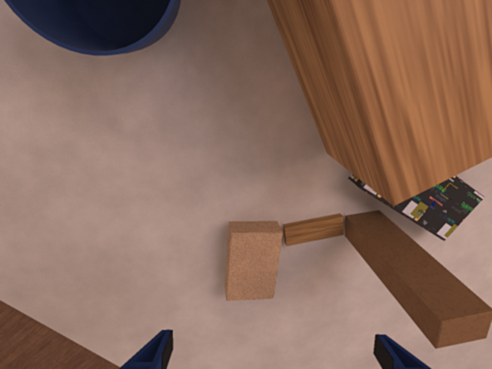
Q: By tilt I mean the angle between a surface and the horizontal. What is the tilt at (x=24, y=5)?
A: about 89 degrees
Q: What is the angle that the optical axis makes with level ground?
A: about 66 degrees
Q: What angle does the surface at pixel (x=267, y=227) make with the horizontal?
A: about 90 degrees
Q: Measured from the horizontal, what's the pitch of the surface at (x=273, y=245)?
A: about 0 degrees
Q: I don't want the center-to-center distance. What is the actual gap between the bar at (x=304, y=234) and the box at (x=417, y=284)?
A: about 0.004 meters
